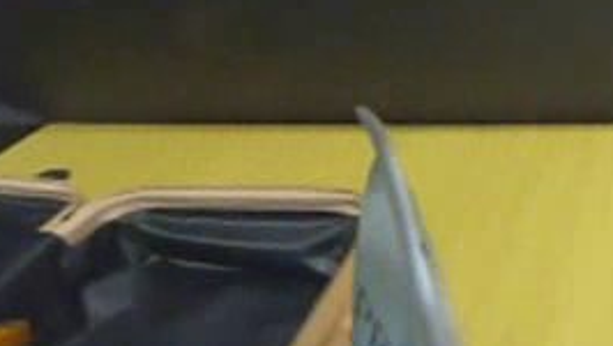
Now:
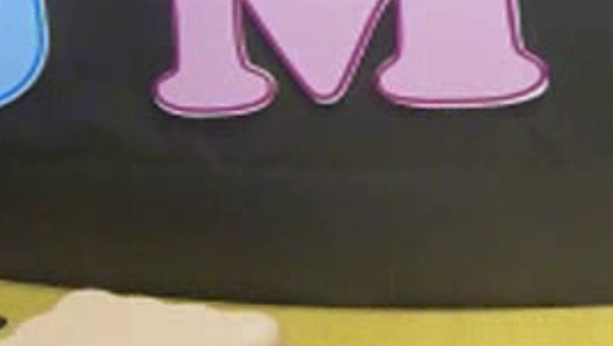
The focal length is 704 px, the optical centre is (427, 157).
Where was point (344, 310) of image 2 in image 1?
[493, 125]
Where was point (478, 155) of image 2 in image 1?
out of view
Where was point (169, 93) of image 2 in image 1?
out of view
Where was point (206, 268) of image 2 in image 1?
[290, 78]
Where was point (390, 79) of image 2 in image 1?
out of view
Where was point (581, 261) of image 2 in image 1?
out of view
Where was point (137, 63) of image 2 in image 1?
out of view
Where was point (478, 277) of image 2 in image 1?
out of view
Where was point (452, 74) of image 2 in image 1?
out of view
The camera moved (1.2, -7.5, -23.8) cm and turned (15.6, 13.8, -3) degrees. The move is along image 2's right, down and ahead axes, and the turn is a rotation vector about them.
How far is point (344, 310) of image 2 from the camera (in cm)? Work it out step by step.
Same point in image 1: (493, 125)
Lens distortion: too large to triangulate
Depth by eye ≈ 75.8 cm
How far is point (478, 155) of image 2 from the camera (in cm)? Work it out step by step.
Same point in image 1: out of view, so can't triangulate
Depth by eye ≈ 66.0 cm
